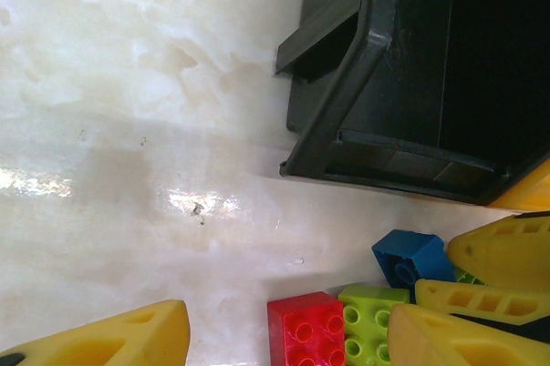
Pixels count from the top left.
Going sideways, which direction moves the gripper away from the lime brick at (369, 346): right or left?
left
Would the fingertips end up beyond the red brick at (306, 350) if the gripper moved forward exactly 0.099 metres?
yes
